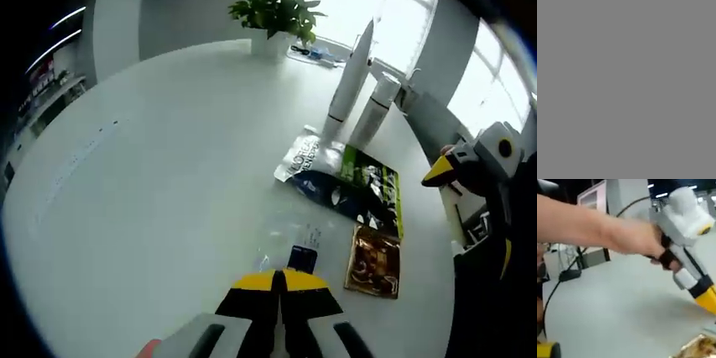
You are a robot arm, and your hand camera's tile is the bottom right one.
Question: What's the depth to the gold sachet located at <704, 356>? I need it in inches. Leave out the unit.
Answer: 6.7

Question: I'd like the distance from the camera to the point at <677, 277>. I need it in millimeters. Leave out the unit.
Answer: 240

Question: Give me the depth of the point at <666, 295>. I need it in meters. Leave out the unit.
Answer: 0.363

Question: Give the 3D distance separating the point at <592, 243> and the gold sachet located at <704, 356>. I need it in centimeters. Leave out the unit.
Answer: 24.0

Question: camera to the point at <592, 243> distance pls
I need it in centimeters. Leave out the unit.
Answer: 28.7

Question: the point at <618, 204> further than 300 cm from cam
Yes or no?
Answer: yes

